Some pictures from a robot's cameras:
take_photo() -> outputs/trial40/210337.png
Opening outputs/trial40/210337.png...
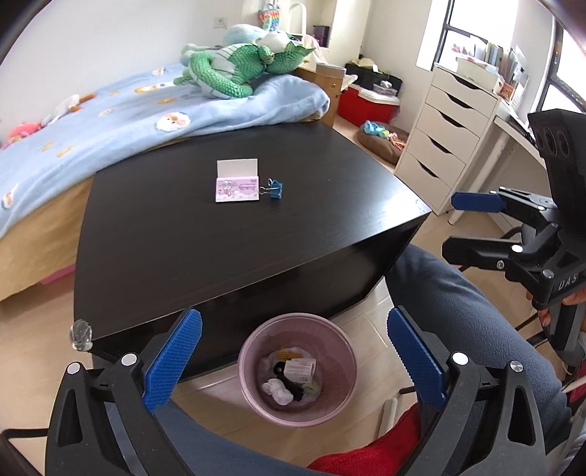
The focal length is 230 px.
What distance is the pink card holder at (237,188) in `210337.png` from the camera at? 329mm
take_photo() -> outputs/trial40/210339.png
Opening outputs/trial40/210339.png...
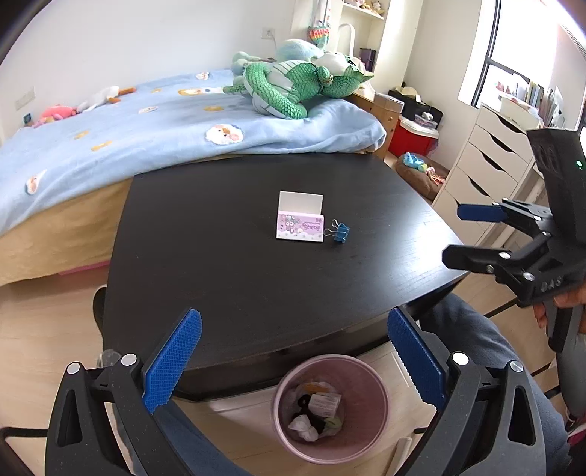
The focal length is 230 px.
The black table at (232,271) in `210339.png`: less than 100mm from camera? No
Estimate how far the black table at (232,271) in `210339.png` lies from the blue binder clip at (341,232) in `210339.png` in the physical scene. 153mm
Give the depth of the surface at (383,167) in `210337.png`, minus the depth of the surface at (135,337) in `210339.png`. 261mm
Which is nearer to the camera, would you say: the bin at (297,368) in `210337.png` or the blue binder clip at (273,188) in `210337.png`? The blue binder clip
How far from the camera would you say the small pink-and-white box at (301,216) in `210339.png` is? 320mm
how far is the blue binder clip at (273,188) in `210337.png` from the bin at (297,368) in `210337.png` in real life 406mm
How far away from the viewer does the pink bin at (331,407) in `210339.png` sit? 419mm
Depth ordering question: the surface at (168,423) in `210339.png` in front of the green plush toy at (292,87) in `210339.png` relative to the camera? Yes
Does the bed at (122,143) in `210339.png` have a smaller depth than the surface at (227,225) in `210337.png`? No
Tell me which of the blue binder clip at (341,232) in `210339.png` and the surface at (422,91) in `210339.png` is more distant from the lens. The surface at (422,91) in `210339.png`
